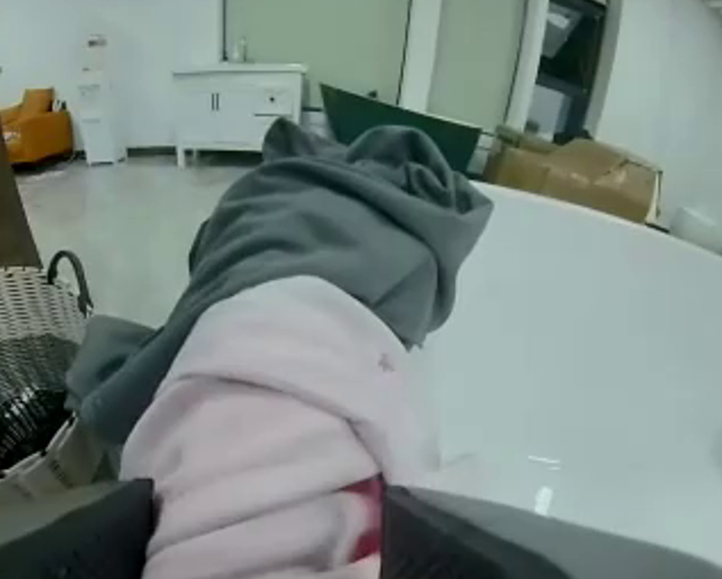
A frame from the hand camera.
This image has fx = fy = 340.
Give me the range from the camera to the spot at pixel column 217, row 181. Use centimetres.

Maybe 216.5 centimetres.

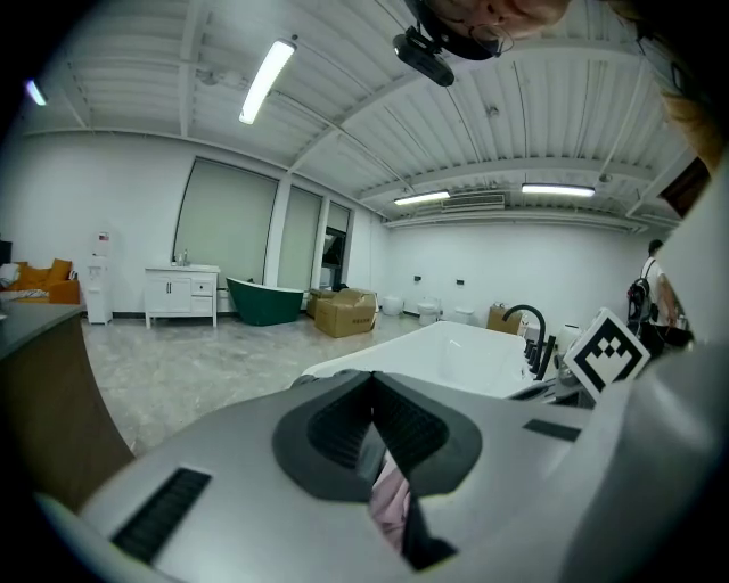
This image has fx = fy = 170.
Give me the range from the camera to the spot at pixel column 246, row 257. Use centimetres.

Maybe 253.4 centimetres.

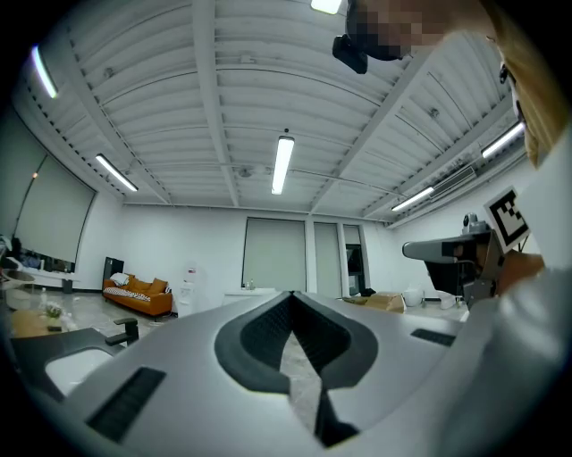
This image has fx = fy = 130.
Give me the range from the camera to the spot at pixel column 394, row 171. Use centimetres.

Maybe 207.9 centimetres.

